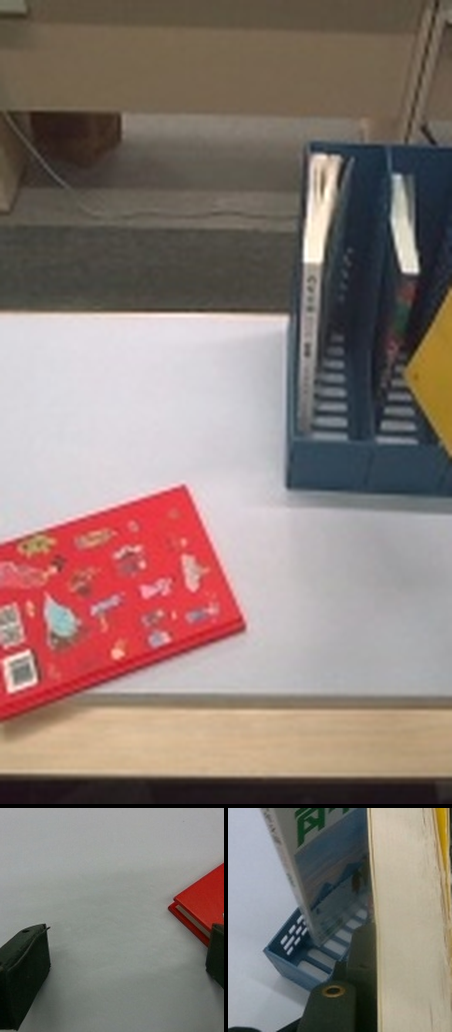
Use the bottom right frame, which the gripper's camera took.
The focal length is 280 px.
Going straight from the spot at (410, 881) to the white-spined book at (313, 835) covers 21.6 cm.
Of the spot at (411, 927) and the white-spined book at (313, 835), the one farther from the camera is the white-spined book at (313, 835).
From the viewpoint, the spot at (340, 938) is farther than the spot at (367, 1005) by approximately 35.8 cm.
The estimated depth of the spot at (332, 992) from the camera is 7.4 cm.
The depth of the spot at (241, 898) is 47.9 cm.
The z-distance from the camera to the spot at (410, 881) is 7.6 cm.
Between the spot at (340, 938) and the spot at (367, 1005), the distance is 35.8 cm.
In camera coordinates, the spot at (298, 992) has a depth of 40.0 cm.
